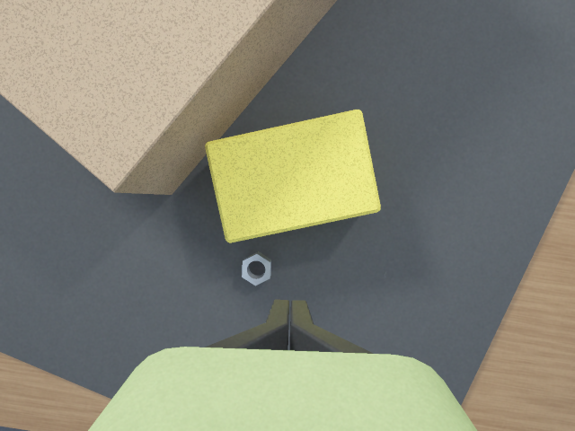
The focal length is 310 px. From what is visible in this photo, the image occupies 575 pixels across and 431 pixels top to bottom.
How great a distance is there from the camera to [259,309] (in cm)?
22.2

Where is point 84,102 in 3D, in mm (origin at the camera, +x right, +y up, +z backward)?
(-96, 53, -144)

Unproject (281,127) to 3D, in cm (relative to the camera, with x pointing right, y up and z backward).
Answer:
(-0.3, 5.2, -17.9)

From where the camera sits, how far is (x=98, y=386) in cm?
22.6

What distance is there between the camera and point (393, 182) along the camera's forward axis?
0.215 m

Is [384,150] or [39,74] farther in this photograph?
[384,150]

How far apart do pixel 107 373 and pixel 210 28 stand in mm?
240

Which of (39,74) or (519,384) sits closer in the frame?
(39,74)

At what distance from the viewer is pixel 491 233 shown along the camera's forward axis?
216mm

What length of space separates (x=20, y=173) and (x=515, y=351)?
1.247ft

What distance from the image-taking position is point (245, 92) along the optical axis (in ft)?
0.635

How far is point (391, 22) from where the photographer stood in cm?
21.0

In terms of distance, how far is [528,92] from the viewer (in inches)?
8.30

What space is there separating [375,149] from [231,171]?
0.103m

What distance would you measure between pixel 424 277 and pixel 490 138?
4.20 inches

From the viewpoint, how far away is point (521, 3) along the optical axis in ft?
0.682
